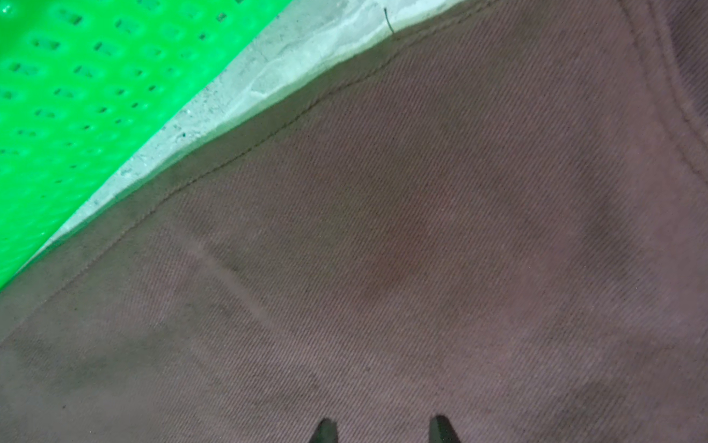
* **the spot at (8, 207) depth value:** 12cm
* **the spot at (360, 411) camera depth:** 13cm
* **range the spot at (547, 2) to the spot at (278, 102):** 10cm
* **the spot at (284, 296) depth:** 14cm
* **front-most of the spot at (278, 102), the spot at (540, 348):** the spot at (540, 348)
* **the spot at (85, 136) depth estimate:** 11cm
